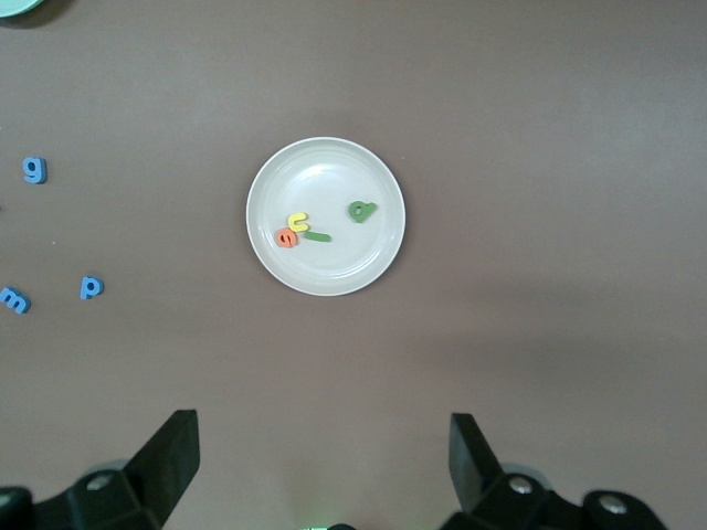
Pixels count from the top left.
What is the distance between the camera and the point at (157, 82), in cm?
Approximately 52.9 centimetres.
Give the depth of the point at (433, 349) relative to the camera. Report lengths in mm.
Approximately 593 millimetres.
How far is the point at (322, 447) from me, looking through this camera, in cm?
Approximately 63.3 centimetres.
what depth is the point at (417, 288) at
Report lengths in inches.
Approximately 22.7 inches.
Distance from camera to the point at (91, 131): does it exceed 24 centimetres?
Yes.
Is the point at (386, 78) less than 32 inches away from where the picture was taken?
Yes.
